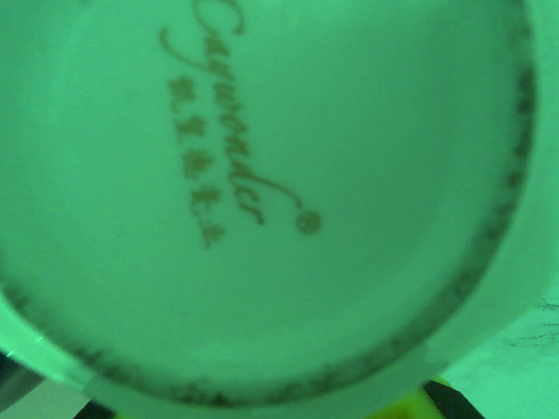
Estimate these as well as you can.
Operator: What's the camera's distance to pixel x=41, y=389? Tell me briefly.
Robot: 143 millimeters or so.
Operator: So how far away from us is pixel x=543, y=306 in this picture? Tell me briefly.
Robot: Maybe 140 millimeters.
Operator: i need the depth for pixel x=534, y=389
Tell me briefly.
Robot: Looks like 141 millimeters.
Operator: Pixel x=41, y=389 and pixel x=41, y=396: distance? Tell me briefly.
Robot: Best guess: 3 millimeters.
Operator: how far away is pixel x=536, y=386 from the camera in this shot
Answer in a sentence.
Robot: Pixel x=536, y=386 sits about 141 millimeters away.
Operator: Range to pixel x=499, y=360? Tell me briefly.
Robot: Roughly 141 millimeters from the viewpoint.
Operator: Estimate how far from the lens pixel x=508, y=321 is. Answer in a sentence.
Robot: The depth is 140 millimeters.
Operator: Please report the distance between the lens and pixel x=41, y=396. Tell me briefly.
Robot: 143 millimeters, roughly.
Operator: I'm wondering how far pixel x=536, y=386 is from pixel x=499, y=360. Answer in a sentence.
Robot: The distance is about 19 millimeters.
